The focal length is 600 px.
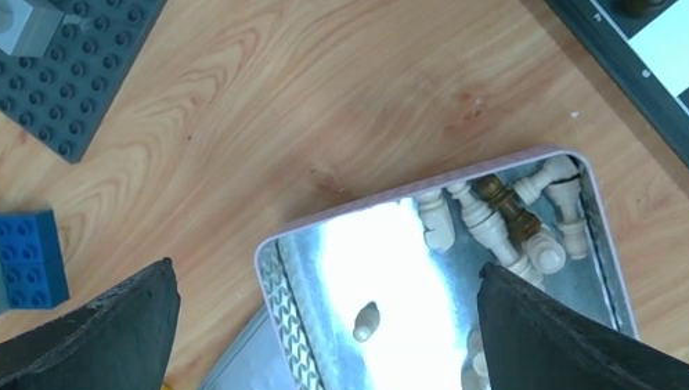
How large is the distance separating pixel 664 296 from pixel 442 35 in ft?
0.616

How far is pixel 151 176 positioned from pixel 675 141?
29.6cm

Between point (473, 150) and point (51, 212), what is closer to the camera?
point (473, 150)

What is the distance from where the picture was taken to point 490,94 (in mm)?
327

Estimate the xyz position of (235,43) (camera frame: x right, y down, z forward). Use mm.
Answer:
(-63, -88, 349)

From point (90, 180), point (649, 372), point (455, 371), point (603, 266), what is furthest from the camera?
point (90, 180)

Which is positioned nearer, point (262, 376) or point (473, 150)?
point (473, 150)

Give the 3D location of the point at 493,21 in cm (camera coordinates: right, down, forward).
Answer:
(7.9, -9.2, 31.9)

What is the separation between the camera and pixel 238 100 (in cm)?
35.5

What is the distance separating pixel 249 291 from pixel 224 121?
0.108 meters

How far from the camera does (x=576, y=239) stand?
0.311 meters

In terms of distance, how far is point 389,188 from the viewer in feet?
1.143

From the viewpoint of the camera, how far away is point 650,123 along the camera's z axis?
295 mm

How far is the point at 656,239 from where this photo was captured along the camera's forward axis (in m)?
0.324

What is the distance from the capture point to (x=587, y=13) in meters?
0.291

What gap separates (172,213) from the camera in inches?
14.89

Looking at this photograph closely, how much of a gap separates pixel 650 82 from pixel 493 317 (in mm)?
210

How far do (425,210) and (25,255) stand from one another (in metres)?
0.260

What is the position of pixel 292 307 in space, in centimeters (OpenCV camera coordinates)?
(-3.0, 6.6, 34.9)

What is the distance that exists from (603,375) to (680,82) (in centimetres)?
25.3

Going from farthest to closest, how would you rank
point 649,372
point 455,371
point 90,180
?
point 90,180 > point 455,371 > point 649,372

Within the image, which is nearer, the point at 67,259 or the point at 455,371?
the point at 455,371

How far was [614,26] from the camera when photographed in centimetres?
29.0
